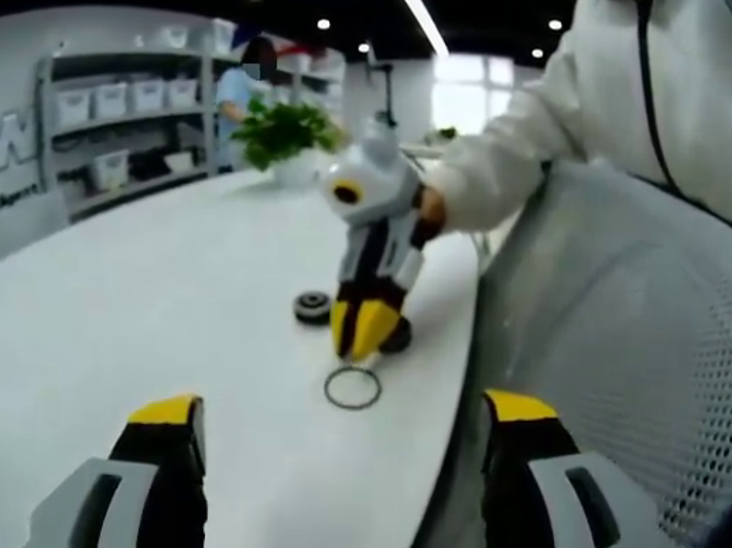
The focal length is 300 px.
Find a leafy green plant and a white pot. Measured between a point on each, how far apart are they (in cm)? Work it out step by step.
Leafy green plant: pixel (274, 132), depth ≈ 86.1 cm
White pot: pixel (296, 173), depth ≈ 94.4 cm
Offset in the image plane ≈ 12.9 cm
Depth offset = 94.4 − 86.1 = 8.3 cm
Straight-line distance = √(offset in the image plane² + depth offset²) = √(12.9² + 8.3²) = 15.3 cm
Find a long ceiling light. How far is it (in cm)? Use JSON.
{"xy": [434, 33], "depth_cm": 322.7}
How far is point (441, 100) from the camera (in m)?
4.174
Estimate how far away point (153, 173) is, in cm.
213.7
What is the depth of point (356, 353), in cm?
22.3
